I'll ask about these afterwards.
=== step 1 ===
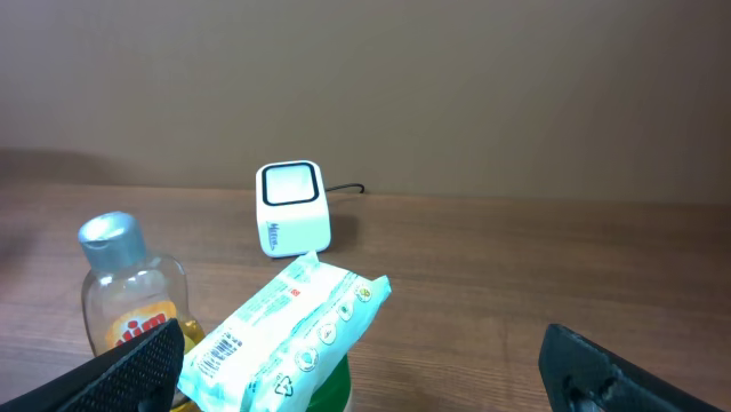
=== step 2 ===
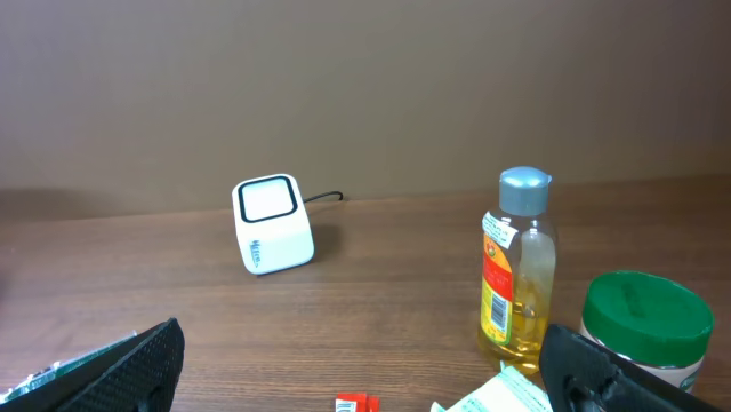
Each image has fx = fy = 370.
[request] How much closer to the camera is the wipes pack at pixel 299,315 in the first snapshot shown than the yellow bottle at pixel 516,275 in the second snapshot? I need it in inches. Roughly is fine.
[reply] 2 inches
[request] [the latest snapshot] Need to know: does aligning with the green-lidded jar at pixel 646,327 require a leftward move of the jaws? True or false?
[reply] false
